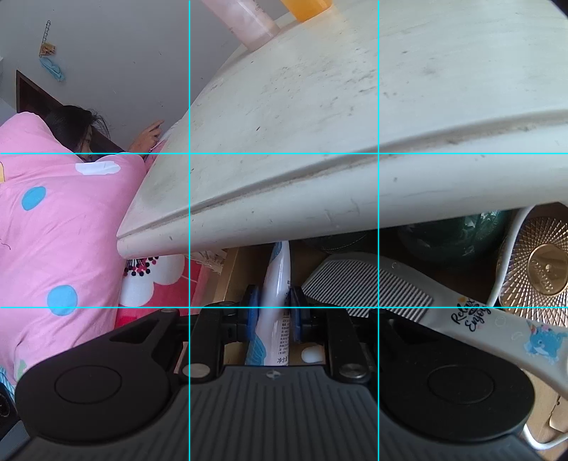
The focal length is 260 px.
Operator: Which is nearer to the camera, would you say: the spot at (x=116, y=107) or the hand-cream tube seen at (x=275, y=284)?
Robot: The hand-cream tube seen at (x=275, y=284).
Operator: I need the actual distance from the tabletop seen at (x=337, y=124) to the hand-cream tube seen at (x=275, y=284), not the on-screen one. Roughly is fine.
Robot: 8 cm.
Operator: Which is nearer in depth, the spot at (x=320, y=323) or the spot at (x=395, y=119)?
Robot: The spot at (x=395, y=119).
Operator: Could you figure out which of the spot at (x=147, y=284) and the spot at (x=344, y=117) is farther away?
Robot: The spot at (x=147, y=284).
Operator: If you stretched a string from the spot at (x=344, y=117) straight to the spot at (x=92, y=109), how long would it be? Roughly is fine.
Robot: 240 cm.
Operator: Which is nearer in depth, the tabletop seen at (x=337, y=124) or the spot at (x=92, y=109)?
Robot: The tabletop seen at (x=337, y=124).
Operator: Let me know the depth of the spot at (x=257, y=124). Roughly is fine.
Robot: 12 cm.
